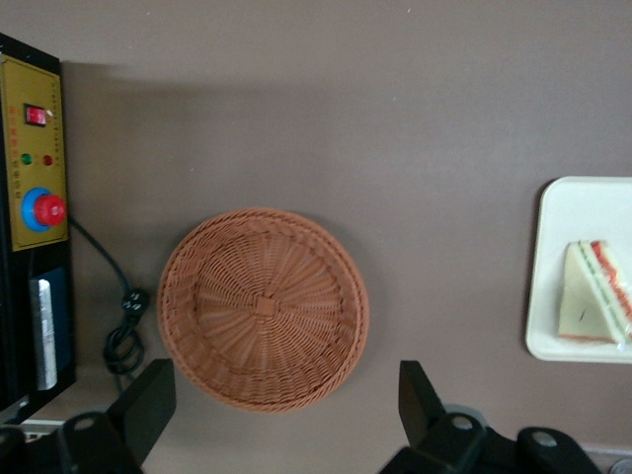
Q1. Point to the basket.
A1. (262, 307)

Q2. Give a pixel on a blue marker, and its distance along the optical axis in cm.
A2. Not in the image.

